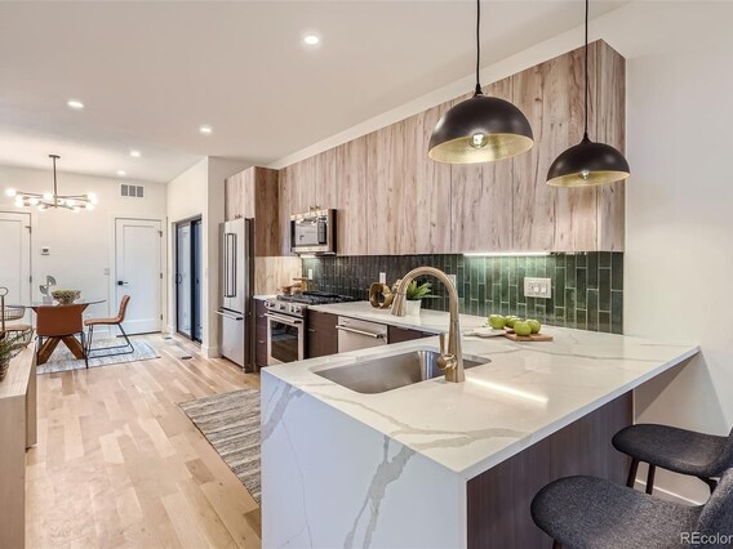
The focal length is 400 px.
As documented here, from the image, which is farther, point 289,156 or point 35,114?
point 289,156

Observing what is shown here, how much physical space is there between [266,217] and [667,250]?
12.8ft

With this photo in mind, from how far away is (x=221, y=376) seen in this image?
4.46 m

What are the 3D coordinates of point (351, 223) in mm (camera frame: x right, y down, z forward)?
(-146, -480, 3749)

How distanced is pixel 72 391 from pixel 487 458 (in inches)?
177

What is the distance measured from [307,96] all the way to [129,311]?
545 cm

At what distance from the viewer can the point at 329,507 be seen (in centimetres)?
115

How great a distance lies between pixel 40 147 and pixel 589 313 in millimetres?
6089

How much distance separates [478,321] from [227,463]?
1916 millimetres

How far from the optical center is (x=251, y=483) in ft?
7.67

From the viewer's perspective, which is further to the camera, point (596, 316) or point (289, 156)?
point (289, 156)

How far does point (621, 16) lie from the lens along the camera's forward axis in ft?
7.30

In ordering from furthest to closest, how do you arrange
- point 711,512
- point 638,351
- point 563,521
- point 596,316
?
point 596,316 → point 638,351 → point 563,521 → point 711,512

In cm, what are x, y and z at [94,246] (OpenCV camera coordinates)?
(-449, -46, 641)

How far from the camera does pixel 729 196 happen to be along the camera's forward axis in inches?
75.4

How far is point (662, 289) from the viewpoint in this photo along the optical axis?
6.99 ft

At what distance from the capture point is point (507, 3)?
2.16 m

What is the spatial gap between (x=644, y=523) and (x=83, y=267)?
754cm

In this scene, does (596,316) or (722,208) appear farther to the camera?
(596,316)

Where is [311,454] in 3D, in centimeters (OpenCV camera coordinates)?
(-17, 55, 122)

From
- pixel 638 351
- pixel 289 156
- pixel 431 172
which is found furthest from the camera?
pixel 289 156

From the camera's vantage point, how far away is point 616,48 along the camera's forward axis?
7.38ft

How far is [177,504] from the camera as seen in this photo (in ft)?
6.99
